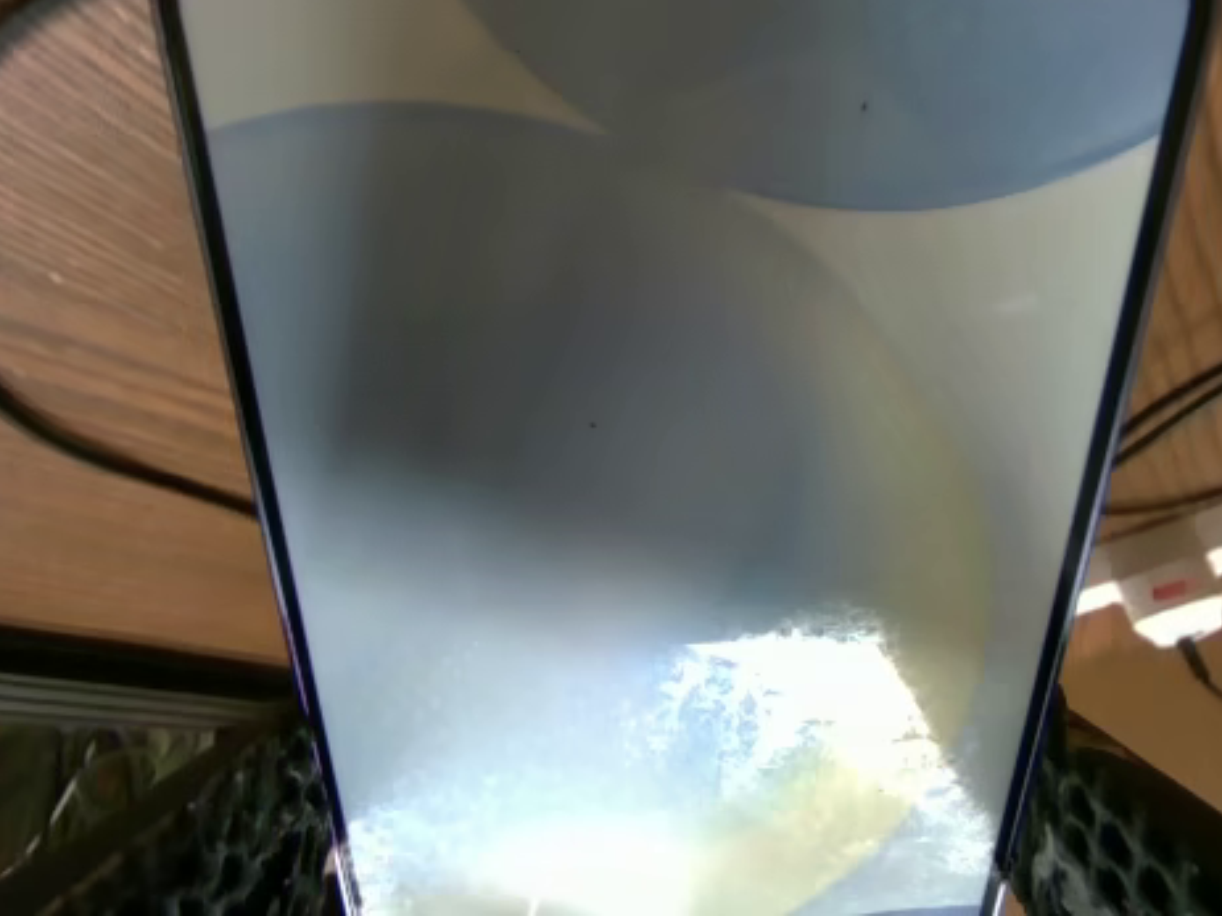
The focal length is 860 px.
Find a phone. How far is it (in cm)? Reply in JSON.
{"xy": [679, 233], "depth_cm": 6.7}
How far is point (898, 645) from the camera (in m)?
0.082
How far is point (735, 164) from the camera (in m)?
0.065
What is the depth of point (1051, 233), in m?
0.066
